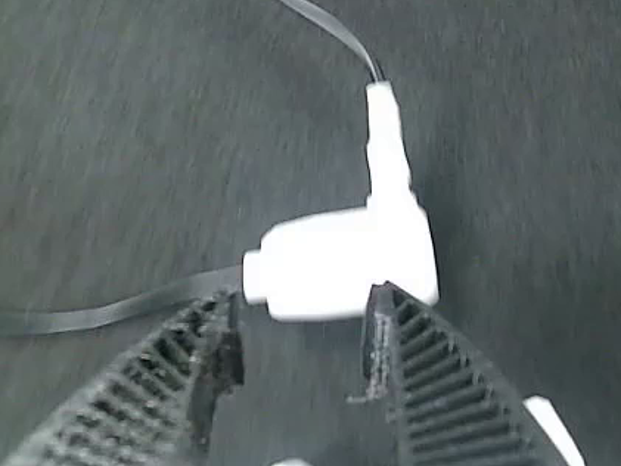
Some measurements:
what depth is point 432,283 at 190 millimetres
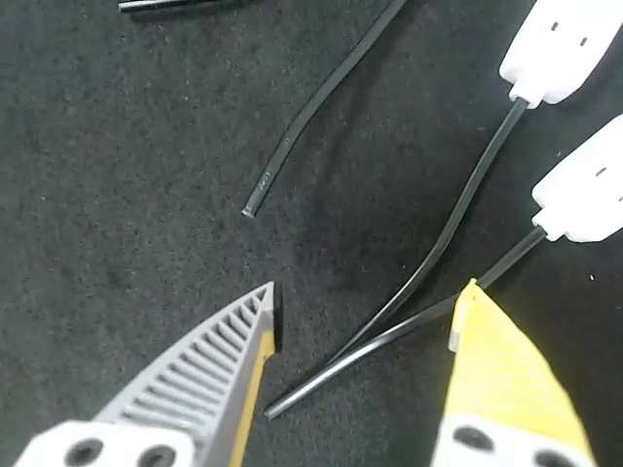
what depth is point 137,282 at 181 millimetres
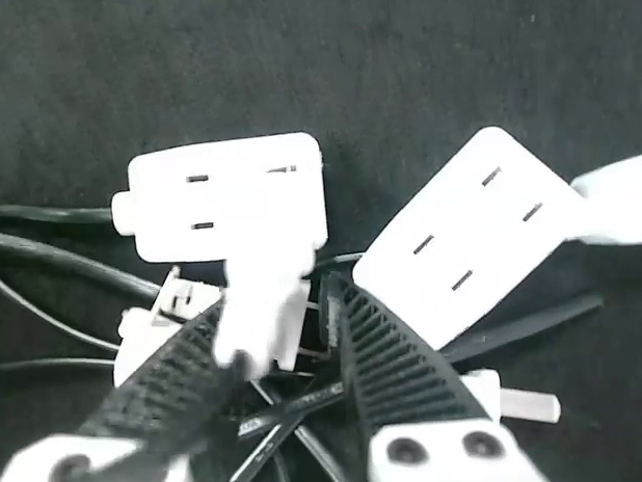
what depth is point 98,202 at 135 millimetres
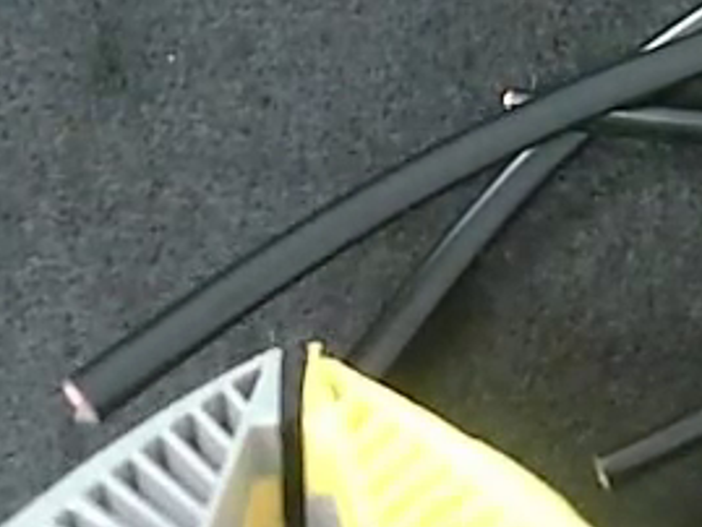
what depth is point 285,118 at 151 millimetres
